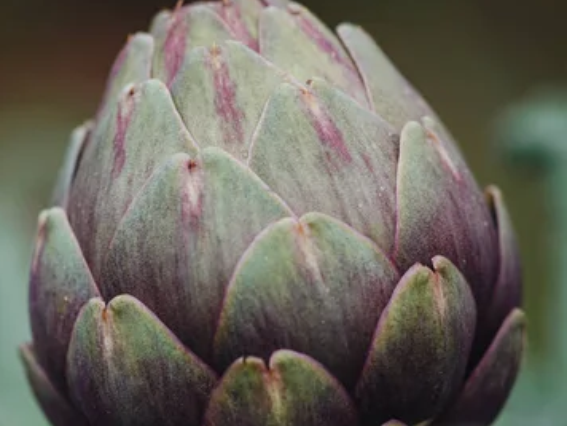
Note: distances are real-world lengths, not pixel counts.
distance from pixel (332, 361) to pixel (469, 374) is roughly 3.8 cm
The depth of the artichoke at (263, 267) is 38.3 cm.
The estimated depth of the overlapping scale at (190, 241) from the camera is 38.8 cm.
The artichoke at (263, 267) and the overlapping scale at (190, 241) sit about 1.5 cm from each other.
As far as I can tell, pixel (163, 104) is 40.2 cm from the camera.
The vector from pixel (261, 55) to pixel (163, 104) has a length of 2.4 cm.
